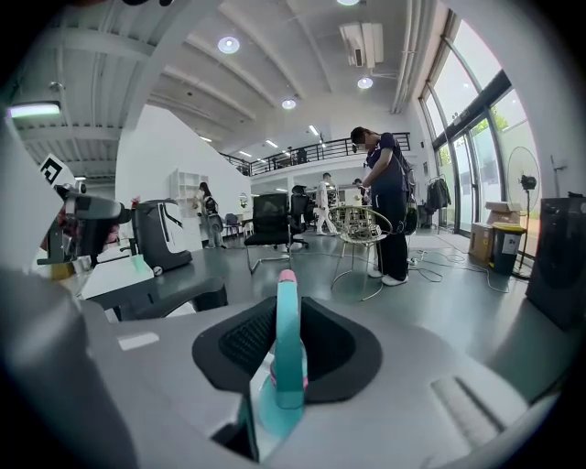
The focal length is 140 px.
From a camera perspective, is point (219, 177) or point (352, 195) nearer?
point (352, 195)

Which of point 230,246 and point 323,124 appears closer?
point 230,246

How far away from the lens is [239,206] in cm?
451.4

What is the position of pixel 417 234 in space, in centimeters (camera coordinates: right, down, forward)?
(329.7, 10.4, 283.3)

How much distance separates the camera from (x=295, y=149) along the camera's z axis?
19.620 feet

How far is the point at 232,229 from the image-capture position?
408.7 cm

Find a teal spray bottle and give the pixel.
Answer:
(286, 367)

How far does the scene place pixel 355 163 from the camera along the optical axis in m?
4.521

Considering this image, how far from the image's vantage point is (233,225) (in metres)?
3.950

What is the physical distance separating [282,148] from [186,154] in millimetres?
6163

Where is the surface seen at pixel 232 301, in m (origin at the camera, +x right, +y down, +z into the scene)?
(-0.501, 0.617, 1.061)

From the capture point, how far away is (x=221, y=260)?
209.0cm

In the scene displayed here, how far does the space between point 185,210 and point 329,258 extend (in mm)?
3360

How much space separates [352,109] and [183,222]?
6951mm

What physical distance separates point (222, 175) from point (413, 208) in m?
4.549

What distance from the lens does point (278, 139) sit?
266.53 inches

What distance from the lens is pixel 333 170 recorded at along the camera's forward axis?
527.6cm

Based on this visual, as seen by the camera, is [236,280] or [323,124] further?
[323,124]
